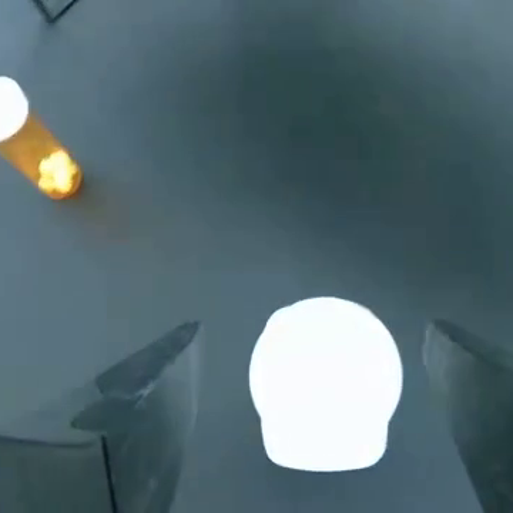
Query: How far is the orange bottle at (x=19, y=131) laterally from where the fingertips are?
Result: Left: 11.7 centimetres.
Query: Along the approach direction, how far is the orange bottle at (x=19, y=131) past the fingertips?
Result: Approximately 10.6 centimetres.
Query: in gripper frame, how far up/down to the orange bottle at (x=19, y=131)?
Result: Up: 3.8 centimetres.
